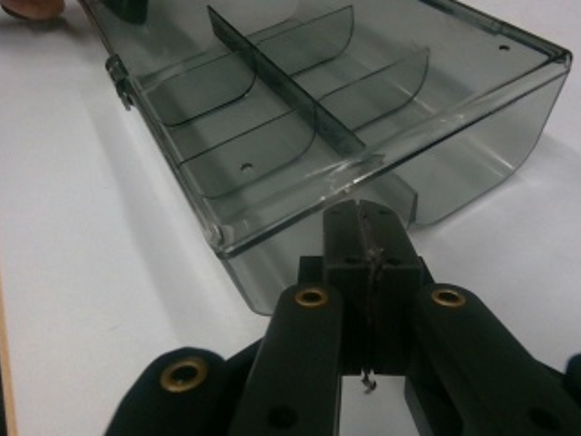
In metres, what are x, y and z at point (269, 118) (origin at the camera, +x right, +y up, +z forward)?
(-0.010, 0.048, 0.194)

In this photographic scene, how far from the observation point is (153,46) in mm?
230

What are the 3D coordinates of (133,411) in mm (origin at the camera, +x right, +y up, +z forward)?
(-20, -25, 53)

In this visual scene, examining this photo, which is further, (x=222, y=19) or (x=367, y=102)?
(x=222, y=19)

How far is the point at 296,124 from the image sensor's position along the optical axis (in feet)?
0.60

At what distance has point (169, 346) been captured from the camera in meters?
0.13

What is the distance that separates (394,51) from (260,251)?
140 millimetres

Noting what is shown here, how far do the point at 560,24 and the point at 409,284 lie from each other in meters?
0.23

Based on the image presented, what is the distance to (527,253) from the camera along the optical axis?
0.428 ft

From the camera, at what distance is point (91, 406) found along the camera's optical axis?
0.12 meters

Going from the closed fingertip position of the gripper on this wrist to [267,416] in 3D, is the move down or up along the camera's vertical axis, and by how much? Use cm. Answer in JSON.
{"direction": "down", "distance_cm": 1.8}

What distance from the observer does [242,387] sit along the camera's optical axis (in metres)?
0.06

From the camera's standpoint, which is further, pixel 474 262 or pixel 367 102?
pixel 367 102

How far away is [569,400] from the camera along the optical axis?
46 millimetres

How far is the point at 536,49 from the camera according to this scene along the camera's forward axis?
0.12 m

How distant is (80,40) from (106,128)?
11.5 centimetres

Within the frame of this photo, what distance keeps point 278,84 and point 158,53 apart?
92 millimetres

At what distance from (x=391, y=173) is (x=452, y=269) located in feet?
0.16

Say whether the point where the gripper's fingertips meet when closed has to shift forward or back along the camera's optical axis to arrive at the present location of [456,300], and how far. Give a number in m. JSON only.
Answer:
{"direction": "back", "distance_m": 0.042}

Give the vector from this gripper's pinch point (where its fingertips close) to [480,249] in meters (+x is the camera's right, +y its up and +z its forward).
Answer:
(0.050, -0.005, 0.023)

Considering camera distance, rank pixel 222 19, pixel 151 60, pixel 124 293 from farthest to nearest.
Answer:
pixel 151 60 > pixel 222 19 > pixel 124 293

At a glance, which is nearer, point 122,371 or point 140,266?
point 122,371

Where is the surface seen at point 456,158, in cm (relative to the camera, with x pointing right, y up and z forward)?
(5.1, 1.8, 11.8)

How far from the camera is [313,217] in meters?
0.10

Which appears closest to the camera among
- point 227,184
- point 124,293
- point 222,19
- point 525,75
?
point 525,75

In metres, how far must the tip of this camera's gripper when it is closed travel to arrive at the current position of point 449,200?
0.05

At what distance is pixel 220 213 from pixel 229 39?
0.374ft
